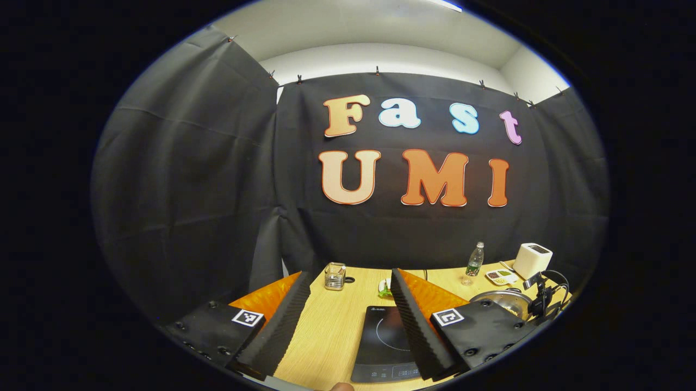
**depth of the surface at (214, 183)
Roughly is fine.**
Somewhere near 54 cm.

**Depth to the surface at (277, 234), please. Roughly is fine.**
92 cm or so.

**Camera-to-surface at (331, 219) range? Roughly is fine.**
It's 94 cm away.

